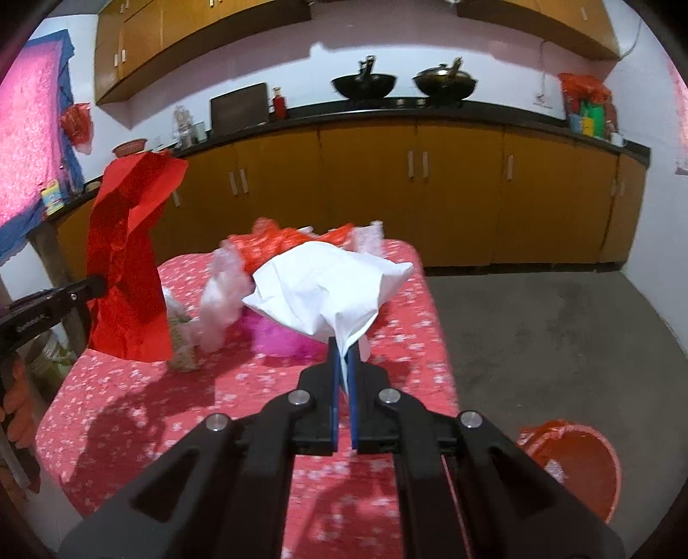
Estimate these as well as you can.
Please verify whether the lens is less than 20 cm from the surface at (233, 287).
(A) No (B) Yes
(A)
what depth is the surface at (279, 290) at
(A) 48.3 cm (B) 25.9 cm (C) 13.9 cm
(C)
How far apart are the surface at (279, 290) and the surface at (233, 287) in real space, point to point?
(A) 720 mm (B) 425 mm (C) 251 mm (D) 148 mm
(D)
